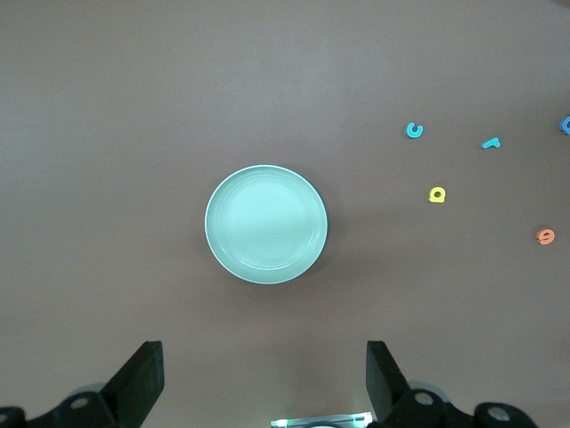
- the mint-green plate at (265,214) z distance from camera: 57.4 centimetres
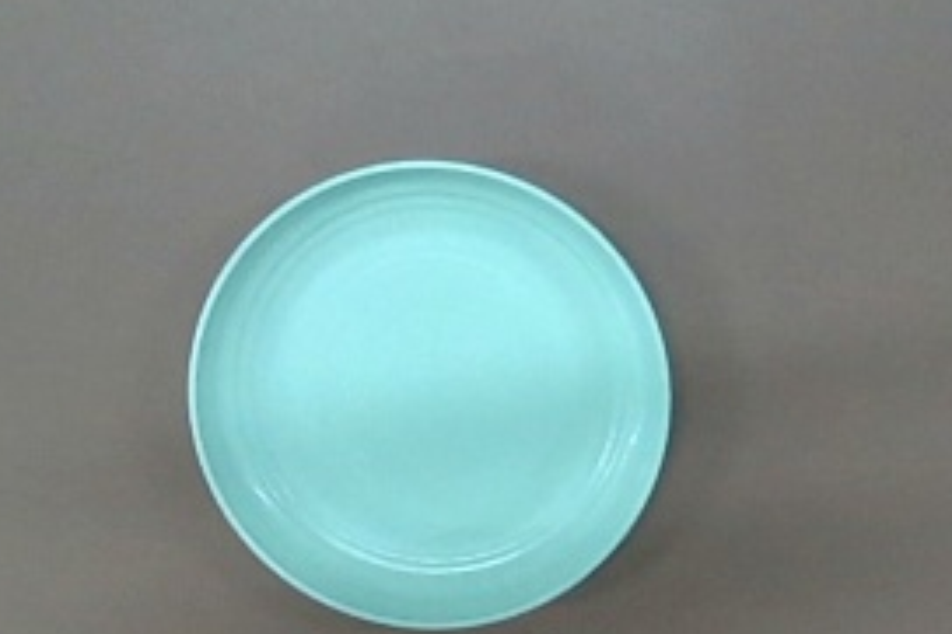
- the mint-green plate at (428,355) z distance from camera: 57.4 centimetres
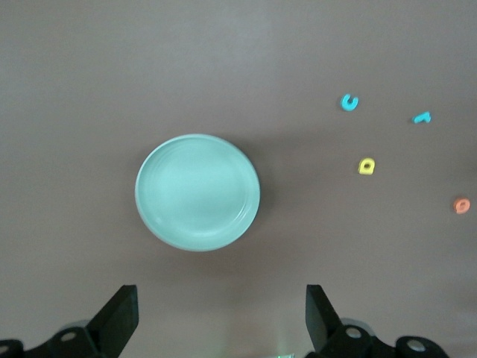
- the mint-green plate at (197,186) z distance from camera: 48.1 centimetres
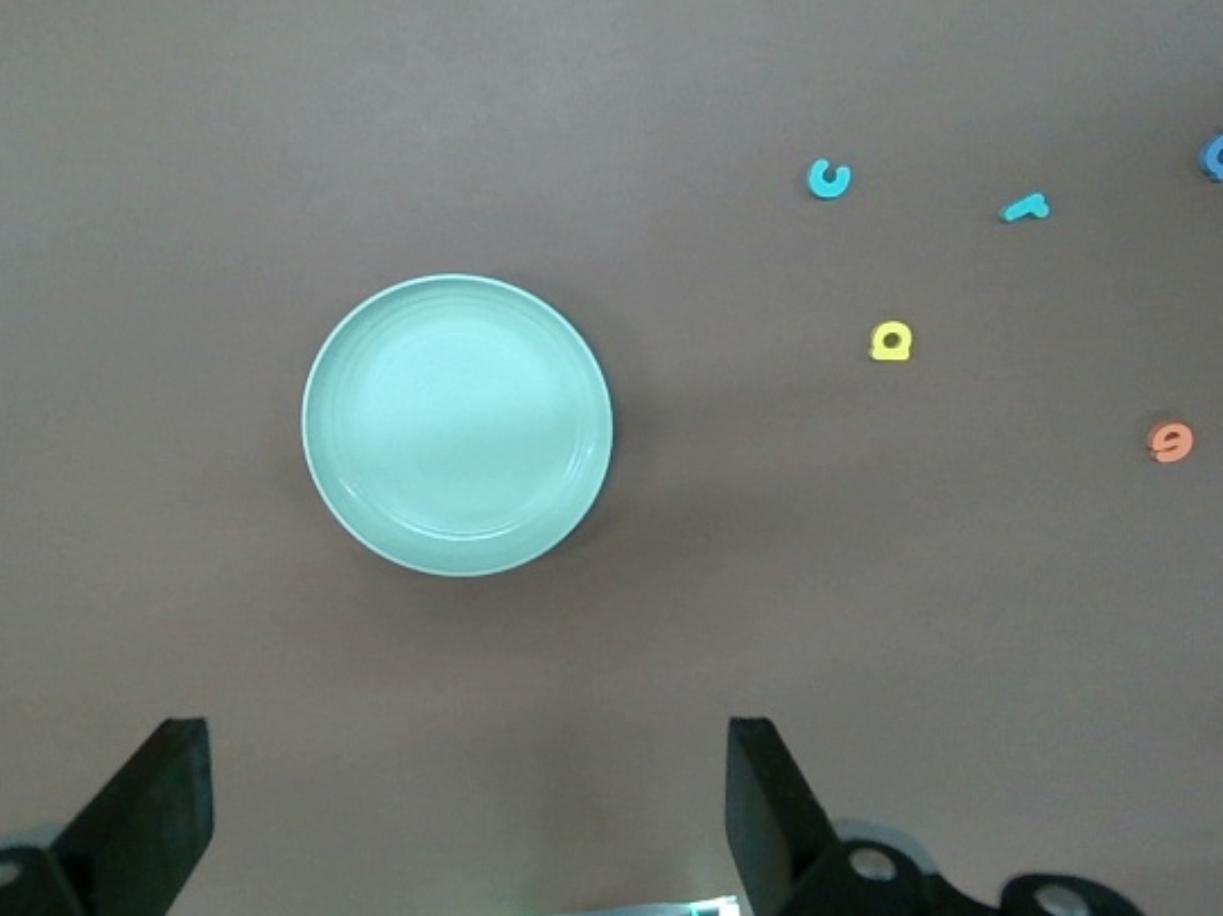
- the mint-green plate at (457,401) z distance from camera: 57.5 centimetres
